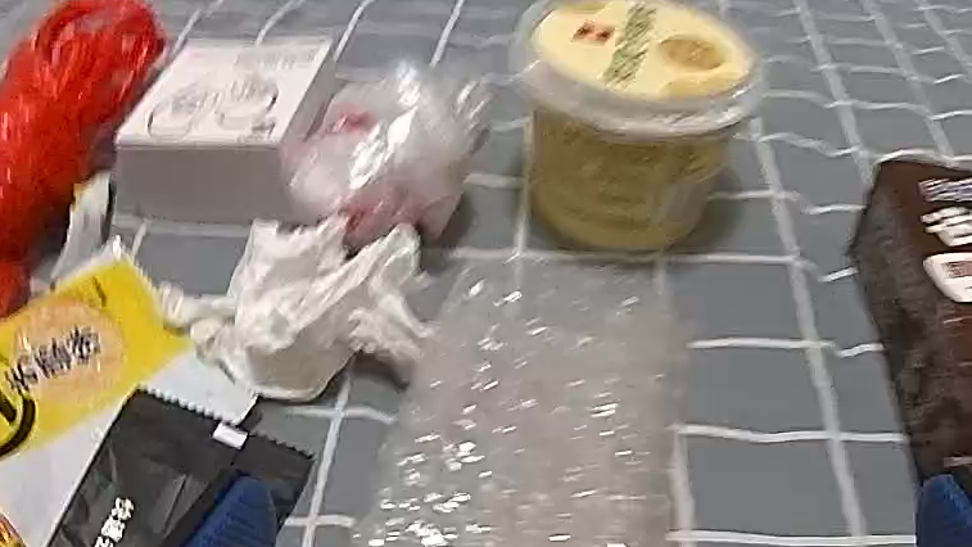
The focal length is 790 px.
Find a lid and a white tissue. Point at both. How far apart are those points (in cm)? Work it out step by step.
Lid: pixel (637, 63), depth ≈ 25.1 cm
White tissue: pixel (302, 307), depth ≈ 20.8 cm
Difference across the image ≈ 12.2 cm
Depth difference = 25.1 − 20.8 = 4.3 cm
Distance = √(difference across the image² + depth difference²) = √(12.2² + 4.3²) = 12.9 cm
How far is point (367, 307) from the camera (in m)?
0.216
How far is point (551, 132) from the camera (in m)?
0.255
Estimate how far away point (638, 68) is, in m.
0.250
